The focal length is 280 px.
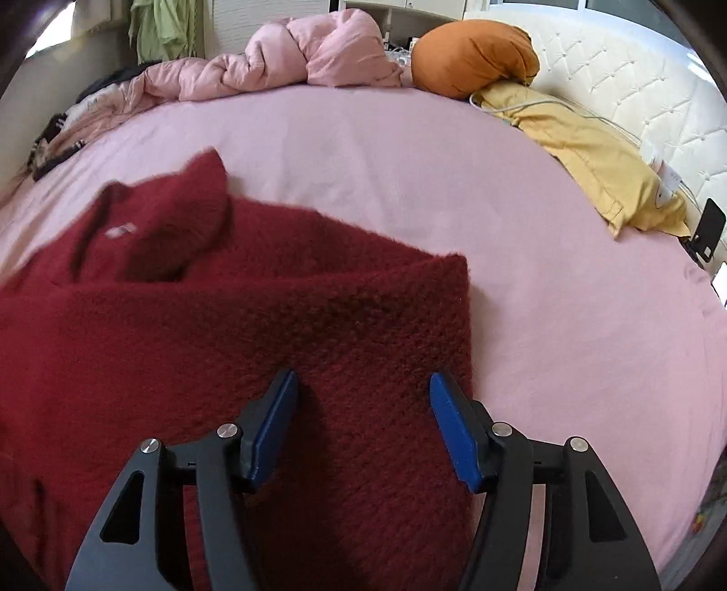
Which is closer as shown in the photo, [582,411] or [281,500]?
[281,500]

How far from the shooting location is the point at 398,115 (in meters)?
0.381

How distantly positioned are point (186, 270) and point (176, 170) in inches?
8.38

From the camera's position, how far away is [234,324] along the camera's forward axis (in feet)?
0.390

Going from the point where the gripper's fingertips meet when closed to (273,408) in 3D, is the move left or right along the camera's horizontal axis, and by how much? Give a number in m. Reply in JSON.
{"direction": "left", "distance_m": 0.030}

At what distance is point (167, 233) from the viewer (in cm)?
14.9

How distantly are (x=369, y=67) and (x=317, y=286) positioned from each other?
676 mm

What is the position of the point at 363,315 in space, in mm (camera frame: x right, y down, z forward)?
(1, 4, 123)

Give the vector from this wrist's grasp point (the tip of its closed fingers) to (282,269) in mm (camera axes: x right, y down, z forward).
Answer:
(-44, -56, 18)

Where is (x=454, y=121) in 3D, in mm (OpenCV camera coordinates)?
(163, -324, 397)

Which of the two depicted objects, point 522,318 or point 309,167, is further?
point 309,167

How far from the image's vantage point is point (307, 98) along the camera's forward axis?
1.446ft

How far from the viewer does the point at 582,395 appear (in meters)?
0.120

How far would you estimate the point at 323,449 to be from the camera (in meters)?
0.096

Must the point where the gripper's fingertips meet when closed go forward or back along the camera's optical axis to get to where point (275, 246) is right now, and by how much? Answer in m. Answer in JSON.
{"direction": "forward", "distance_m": 0.028}

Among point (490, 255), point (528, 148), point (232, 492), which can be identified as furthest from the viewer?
point (528, 148)

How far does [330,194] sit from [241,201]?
7.3 cm

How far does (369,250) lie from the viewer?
15.9 centimetres

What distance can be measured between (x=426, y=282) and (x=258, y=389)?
0.299 feet

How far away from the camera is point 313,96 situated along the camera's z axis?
0.455 m

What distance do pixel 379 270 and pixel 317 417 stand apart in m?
0.083

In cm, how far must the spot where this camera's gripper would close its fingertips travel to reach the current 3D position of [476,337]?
6.4

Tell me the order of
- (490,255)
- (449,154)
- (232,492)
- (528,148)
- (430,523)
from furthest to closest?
(528,148) > (449,154) > (490,255) > (430,523) > (232,492)

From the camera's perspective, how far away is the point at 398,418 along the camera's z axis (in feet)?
0.338

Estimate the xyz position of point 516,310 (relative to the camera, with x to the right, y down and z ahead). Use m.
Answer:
(0.095, 0.003, 0.154)
